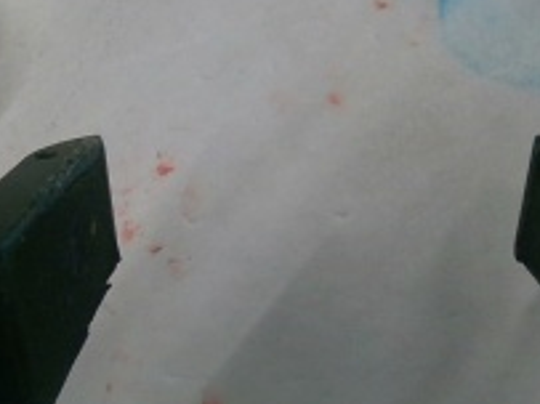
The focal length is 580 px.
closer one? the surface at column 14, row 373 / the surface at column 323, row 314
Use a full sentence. Between the surface at column 14, row 373 and the surface at column 323, row 314, the one that comes first in depth is the surface at column 14, row 373.
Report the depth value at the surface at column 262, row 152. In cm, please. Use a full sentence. Along the camera's viewing axis, the surface at column 262, row 152 is 14.0 cm out.
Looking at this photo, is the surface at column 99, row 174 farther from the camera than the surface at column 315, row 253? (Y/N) N.
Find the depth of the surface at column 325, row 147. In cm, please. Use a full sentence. The z-distance from the camera to the surface at column 325, row 147 is 13.6 cm.
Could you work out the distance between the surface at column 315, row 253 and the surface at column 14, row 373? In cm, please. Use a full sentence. Taking depth into account, the surface at column 315, row 253 and the surface at column 14, row 373 are 6.7 cm apart.
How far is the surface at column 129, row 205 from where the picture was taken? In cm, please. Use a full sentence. The surface at column 129, row 205 is at a depth of 14.5 cm.
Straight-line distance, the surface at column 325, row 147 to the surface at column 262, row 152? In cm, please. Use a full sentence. From the surface at column 325, row 147 to the surface at column 262, row 152 it is 1.6 cm.
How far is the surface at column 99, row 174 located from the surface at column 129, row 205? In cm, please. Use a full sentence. As the crow flies, the surface at column 99, row 174 to the surface at column 129, row 205 is 4.2 cm.
